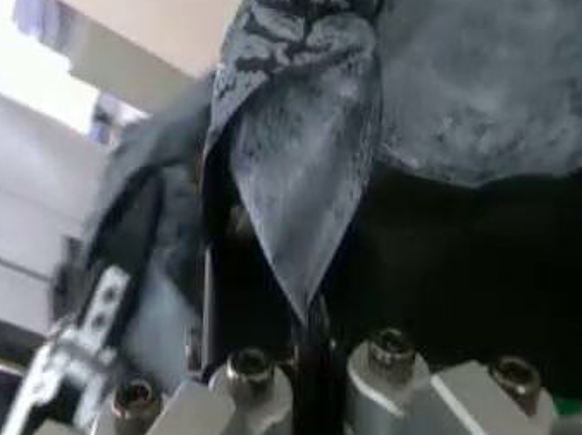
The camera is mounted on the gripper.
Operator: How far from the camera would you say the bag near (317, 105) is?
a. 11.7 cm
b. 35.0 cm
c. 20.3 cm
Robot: a
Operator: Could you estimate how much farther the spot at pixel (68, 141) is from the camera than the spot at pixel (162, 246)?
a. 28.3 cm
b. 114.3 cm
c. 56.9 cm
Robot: b
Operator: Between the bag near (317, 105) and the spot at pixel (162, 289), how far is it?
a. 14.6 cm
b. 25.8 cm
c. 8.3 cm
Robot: a
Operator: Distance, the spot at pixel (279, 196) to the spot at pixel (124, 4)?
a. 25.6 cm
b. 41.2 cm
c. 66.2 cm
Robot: c
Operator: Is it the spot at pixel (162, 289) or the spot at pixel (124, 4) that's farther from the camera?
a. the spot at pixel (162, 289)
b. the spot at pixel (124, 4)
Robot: b
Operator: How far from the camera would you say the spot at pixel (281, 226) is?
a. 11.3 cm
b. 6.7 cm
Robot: a
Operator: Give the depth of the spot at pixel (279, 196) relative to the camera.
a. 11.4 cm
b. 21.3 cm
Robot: a
